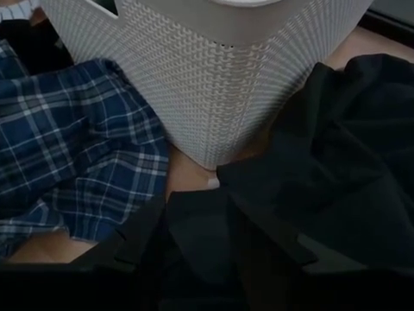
left or right of the jaws: the garment at pixel (358, 147)
(A) left (B) right
Answer:
B
